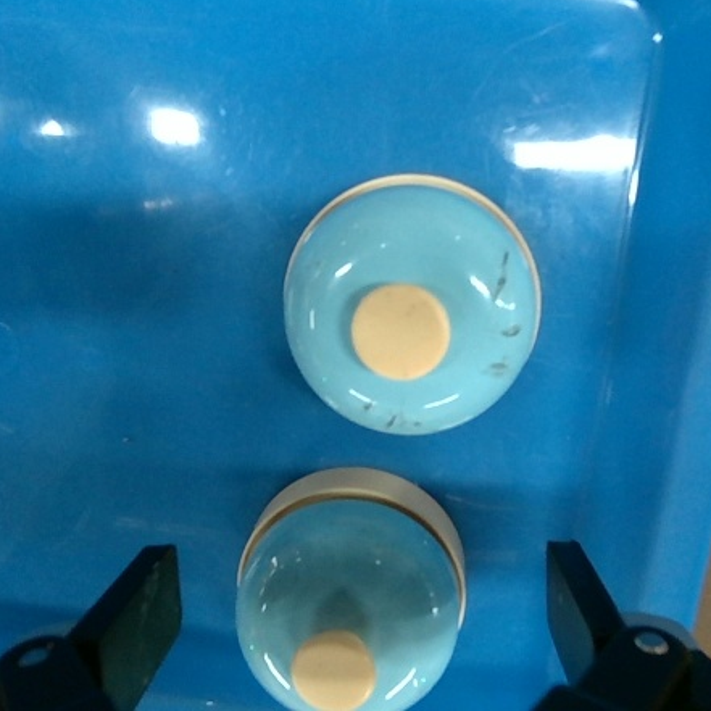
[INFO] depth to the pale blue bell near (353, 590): 15 centimeters
